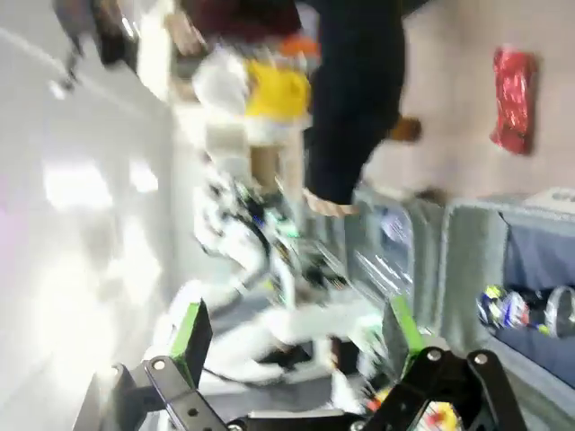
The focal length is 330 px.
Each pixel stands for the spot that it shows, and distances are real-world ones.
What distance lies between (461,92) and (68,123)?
2.94 metres

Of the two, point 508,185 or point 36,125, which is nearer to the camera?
point 508,185

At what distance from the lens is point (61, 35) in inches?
77.22

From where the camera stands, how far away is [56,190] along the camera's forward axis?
213.4cm

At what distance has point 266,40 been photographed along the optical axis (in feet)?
6.28

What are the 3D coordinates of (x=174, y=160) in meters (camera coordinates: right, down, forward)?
(-1.782, -0.977, 4.860)

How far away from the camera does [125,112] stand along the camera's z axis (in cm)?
351.1

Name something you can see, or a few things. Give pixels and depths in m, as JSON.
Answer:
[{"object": "blue can", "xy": [517, 310], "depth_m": 0.284}, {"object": "red can", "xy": [514, 100], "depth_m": 0.288}]

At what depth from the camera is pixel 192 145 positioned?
15.944 ft

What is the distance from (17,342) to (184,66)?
460.9 cm

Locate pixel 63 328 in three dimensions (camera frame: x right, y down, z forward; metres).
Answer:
(-1.748, 0.824, 2.016)

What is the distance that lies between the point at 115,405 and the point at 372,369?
1.17m

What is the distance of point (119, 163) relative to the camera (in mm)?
3337

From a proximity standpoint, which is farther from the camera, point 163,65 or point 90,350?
point 163,65

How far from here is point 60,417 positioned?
1.65m

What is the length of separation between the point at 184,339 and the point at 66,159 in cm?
291.5

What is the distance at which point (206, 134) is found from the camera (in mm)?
4947
